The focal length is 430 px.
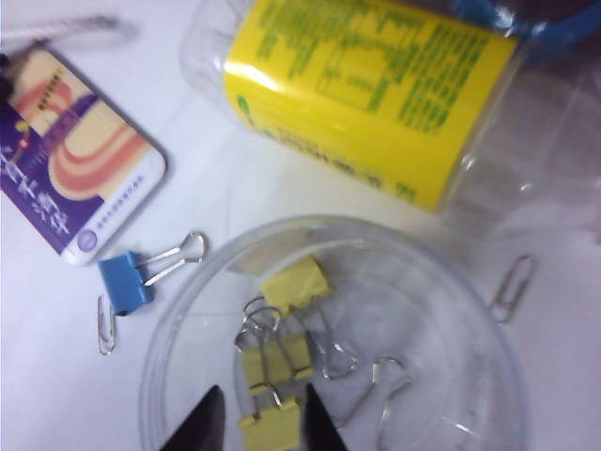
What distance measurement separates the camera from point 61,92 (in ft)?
0.736

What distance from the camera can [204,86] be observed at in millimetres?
211

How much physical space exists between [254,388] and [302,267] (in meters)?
0.054

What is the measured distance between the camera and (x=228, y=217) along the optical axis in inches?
7.67

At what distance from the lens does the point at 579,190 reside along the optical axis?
14.8cm

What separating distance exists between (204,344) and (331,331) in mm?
56

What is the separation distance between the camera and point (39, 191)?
21.6 cm

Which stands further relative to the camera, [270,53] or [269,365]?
[269,365]

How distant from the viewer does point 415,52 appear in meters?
0.129

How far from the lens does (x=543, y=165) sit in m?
0.128

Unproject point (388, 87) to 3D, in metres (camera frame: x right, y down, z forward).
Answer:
(0.025, -0.041, 0.129)

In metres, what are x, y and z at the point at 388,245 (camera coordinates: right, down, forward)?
(0.034, 0.009, 0.176)

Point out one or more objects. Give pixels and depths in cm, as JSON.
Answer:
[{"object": "purple card", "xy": [76, 179], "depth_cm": 21.2}, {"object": "yellow-labelled container", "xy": [376, 85], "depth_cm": 13.0}, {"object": "blue clip", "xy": [127, 283], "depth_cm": 19.1}]

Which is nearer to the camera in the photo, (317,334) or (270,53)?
(270,53)

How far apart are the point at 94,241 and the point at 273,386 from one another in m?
0.109

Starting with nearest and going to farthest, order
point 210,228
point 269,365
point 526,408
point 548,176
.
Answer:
1. point 548,176
2. point 526,408
3. point 269,365
4. point 210,228

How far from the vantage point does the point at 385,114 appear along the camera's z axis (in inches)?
5.07

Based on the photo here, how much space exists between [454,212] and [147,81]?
0.166m
